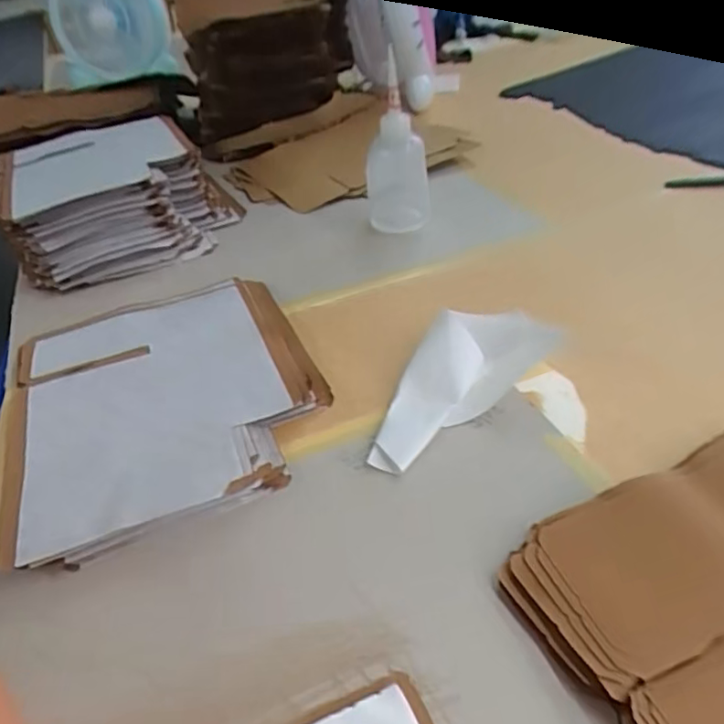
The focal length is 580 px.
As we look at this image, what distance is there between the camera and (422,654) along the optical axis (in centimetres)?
28.7

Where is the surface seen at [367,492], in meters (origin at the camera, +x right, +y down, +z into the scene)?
(0.004, 0.083, 0.365)

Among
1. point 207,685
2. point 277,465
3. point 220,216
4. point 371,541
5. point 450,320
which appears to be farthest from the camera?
point 220,216

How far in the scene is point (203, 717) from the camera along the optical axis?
0.272 metres

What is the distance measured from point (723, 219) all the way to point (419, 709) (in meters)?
0.574

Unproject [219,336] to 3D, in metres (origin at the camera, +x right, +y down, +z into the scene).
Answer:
(-0.117, -0.021, 0.473)

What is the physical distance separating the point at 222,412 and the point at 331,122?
23.15 inches

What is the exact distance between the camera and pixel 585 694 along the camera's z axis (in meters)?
0.265

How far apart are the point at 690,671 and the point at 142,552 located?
0.953 ft

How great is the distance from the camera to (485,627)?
0.295 m

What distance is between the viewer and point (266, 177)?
2.855 ft

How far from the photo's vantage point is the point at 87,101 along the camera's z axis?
83.1 centimetres

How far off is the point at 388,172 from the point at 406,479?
367mm

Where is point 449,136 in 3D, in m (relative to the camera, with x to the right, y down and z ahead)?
(0.112, -0.290, 0.740)

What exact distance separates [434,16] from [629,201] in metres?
0.486

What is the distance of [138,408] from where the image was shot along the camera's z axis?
0.418 m

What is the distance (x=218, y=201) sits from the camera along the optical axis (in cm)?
68.2

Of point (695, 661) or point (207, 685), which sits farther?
point (207, 685)

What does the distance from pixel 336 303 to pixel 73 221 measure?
26.9 cm

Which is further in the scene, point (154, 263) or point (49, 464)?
point (154, 263)

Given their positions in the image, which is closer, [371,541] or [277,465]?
[371,541]

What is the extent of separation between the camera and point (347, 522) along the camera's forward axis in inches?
13.76

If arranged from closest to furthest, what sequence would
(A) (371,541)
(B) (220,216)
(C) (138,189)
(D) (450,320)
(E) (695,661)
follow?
(E) (695,661) < (A) (371,541) < (D) (450,320) < (C) (138,189) < (B) (220,216)
